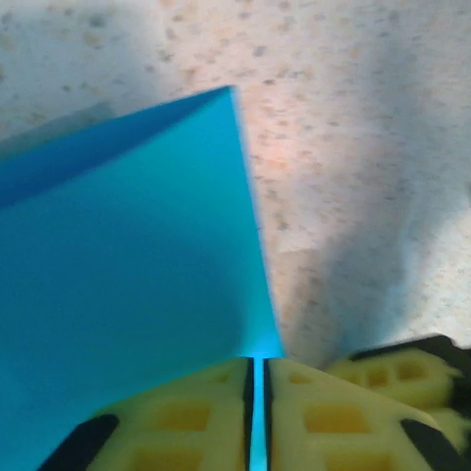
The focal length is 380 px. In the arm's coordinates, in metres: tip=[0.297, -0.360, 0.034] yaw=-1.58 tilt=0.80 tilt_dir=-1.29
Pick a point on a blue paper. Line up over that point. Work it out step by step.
Blue paper: at (102, 274)
Going straight down, the gripper lands at: (221, 350)
Error right in the picture ≈ -0.029 m
Error up in the picture ≈ 0.029 m
Picture right, in the arm's axes = (cos(yaw), sin(yaw)) = (cos(-1.58), sin(-1.58)) = (-0.009, -1.000)
Picture up, in the arm's axes = (-sin(yaw), cos(yaw)) = (1.000, -0.009)
Move = error right × picture right + error up × picture up = -0.029 × (-0.009, -1.000) + 0.029 × (1.000, -0.009) = (0.029, 0.029) m
Goal = tip + move = (0.297, -0.360) + (0.029, 0.029) = (0.326, -0.331) m
Distance to move = √(0.029² + 0.029²) = 0.041 m
Lined up before the move (within 0.02 m)? 0.041 ≥ 0.02, so no
